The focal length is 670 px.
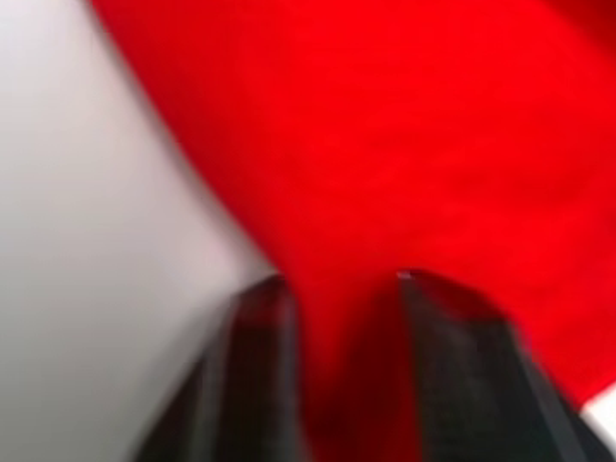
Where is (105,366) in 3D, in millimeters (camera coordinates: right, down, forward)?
(-30, 20, 98)

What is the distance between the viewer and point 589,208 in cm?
11.4

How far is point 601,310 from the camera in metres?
0.108

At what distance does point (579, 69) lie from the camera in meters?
0.121

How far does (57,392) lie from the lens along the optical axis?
3.76 inches

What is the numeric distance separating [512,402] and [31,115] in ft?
0.278

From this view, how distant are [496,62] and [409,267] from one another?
43 millimetres

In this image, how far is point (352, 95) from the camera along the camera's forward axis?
0.108 metres

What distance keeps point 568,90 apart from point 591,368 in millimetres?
49

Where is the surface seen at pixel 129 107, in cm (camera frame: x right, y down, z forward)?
(-3.0, -2.0, 11.1)

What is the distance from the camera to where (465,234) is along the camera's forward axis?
10.7 cm

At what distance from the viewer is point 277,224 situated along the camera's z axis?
9.8cm

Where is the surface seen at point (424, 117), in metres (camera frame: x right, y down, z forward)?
(0.019, -0.019, 0.111)

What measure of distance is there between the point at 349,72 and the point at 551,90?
0.038 m

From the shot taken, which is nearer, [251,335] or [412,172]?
[251,335]

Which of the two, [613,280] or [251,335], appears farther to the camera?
[613,280]

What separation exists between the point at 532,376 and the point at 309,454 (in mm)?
36

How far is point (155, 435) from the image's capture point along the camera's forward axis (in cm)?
6.9

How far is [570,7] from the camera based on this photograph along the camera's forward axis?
0.400ft

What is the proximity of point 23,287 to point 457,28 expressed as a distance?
8.4 centimetres
